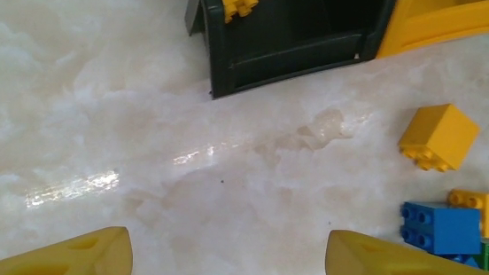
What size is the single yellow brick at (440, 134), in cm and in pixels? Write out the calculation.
Real span ~ 5.2 cm
Opposite edges: (421, 168), (456, 108)
Apparent span = sqrt((456 - 421)**2 + (168 - 108)**2) = 69 px
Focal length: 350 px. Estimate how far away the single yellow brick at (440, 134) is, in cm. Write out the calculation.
Depth = focal length * real span / apparent span = 350 * 5.2 / 69 = 26.4 cm
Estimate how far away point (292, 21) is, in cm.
26.6
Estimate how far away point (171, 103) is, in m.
0.25
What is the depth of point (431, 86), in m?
0.29
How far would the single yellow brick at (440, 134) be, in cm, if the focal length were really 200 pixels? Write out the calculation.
Depth = focal length * real span / apparent span = 200 * 5.2 / 69 = 15.1 cm
